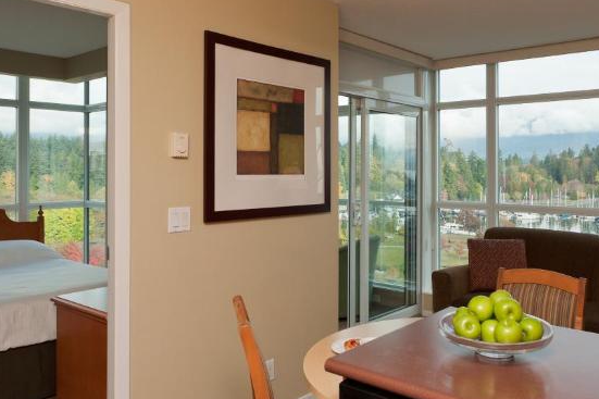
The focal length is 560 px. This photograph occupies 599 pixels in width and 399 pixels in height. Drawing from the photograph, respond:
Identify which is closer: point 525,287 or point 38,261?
point 525,287

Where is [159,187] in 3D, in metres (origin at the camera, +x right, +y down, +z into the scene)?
(-0.65, -0.06, 2.72)

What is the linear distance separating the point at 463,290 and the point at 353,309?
920 mm

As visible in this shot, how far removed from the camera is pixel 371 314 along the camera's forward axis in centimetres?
484

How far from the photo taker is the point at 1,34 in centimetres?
490

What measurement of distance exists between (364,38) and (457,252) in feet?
7.53

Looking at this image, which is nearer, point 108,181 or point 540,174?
point 108,181

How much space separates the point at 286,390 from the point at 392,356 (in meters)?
2.00

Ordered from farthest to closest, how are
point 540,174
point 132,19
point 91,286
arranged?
point 540,174, point 91,286, point 132,19

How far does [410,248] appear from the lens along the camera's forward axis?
17.5 feet

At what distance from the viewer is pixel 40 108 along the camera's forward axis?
574cm

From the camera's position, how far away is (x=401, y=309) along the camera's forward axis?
5.24 metres

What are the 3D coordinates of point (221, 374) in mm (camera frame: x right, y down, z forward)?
(-395, 909, 3052)

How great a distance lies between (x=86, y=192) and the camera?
6106 millimetres

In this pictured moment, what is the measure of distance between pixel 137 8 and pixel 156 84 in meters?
0.35

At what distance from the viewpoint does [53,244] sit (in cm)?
586

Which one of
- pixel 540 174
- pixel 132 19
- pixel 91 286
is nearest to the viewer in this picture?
pixel 132 19

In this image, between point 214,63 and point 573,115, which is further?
point 573,115

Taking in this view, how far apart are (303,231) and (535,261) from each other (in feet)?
6.85

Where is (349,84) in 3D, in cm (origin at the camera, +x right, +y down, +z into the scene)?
(40, -91, 438)

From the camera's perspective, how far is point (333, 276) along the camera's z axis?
3.70 m

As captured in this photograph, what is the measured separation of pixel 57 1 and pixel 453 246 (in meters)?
4.16

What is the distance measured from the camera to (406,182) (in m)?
5.23
